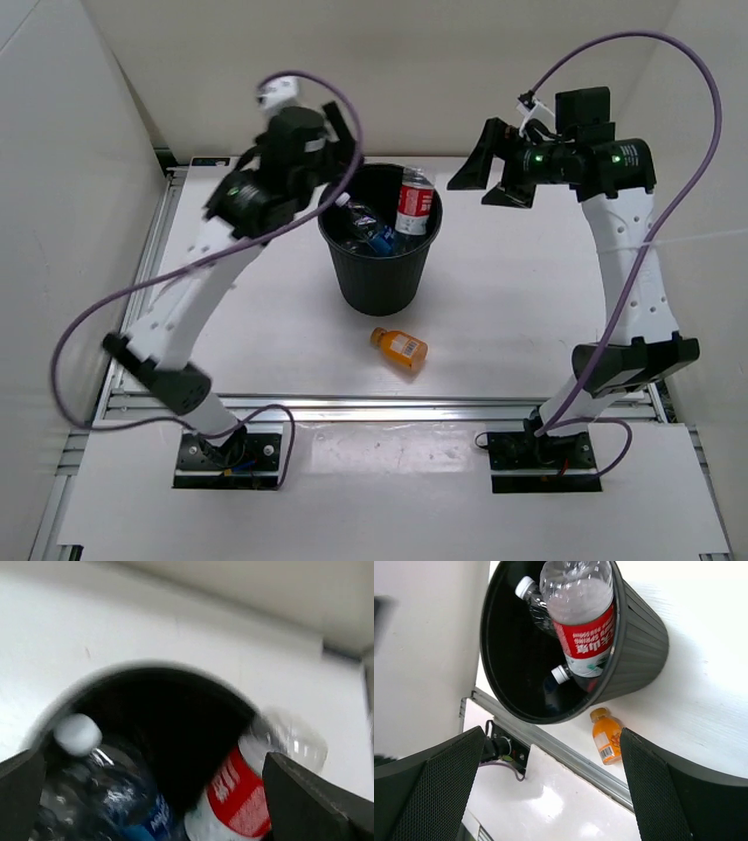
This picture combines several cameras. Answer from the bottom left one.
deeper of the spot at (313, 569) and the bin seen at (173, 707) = the spot at (313, 569)
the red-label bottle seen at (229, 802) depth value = 32.8 centimeters
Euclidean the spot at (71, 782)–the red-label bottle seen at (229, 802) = 14.5 centimeters
